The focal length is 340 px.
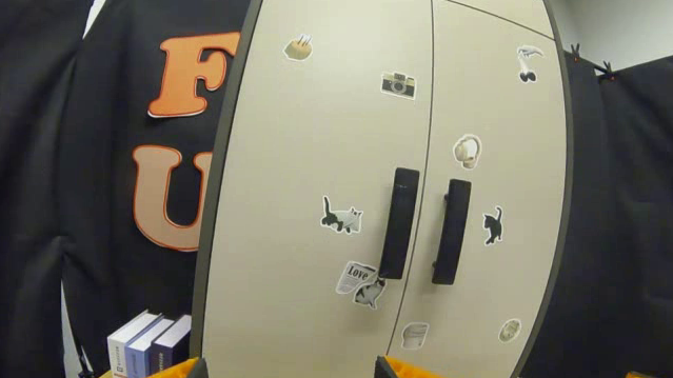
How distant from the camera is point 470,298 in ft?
1.448

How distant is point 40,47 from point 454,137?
1135mm

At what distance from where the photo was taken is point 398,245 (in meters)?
0.394

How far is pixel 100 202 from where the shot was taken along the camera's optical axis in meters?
0.860

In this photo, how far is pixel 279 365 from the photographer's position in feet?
1.340

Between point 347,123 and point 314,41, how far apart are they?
0.466 feet

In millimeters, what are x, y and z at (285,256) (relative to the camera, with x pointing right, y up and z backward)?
(-63, -97, -413)

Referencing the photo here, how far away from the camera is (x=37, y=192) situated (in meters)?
0.723

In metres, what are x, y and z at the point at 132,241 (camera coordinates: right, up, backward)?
(-0.615, -0.181, -0.874)

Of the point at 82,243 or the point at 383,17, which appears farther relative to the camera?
the point at 82,243

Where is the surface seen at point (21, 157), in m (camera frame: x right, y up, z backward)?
(-0.898, 0.116, -0.651)

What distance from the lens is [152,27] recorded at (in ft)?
2.909

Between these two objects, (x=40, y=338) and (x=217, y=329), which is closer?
(x=217, y=329)

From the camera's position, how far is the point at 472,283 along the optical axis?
17.41 inches

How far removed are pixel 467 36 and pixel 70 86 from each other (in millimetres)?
1144

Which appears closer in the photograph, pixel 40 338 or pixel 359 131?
pixel 359 131

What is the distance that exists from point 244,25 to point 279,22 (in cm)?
4.9

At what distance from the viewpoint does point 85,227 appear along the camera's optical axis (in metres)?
0.840

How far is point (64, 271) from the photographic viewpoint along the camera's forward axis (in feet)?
2.690

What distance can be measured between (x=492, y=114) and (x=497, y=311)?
1.095 ft

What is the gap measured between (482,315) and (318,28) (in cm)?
52.9
